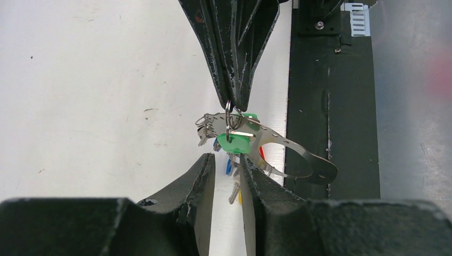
### How far ahead of the fingertips is the green tag seen at (x=235, y=143), measured along the gripper's pointing direction in mm?
around 11 mm

### How far ahead of the fingertips is the black base strip seen at (x=330, y=80), measured along the gripper's pointing direction in mm?
around 217 mm

### Is the tool tip left of the black base strip seen at (x=330, y=80)?
yes

